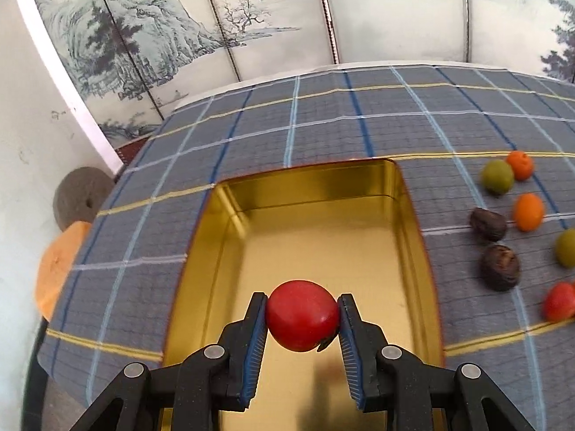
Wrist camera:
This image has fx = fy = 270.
Leave the leftmost of the two items and take the other. Which one gets taken, the red fruit at 300,310 or the brown fruit at 498,262?
Answer: The brown fruit.
If the picture were rotated 90 degrees clockwise, would the brown fruit at 498,262 appear below or above the red fruit at 300,310?
Answer: Below.
With a depth crop keeping only points farther than some threshold, which of the red fruit at 300,310 or the brown fruit at 498,262 could be kept while the other is removed?
Answer: The brown fruit.
With depth measured from the camera, does `depth(the brown fruit at 498,262) < depth(the red fruit at 300,310)` hold?
Answer: No.
